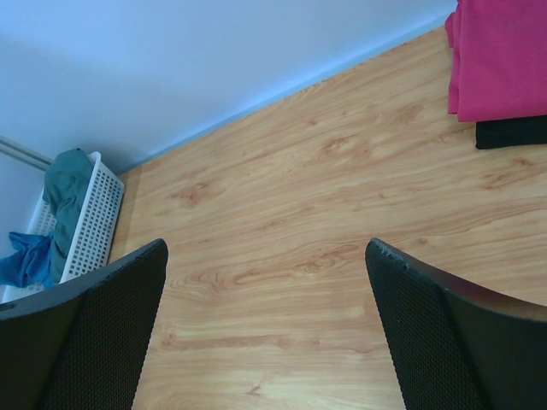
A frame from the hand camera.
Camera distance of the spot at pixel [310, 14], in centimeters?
52.7
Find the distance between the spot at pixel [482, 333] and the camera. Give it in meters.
0.070
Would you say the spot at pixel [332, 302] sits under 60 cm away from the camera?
Yes.
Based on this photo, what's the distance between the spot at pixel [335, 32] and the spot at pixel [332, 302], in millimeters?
436
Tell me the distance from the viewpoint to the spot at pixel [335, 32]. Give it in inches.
21.8
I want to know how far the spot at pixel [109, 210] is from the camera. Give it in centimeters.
78.3
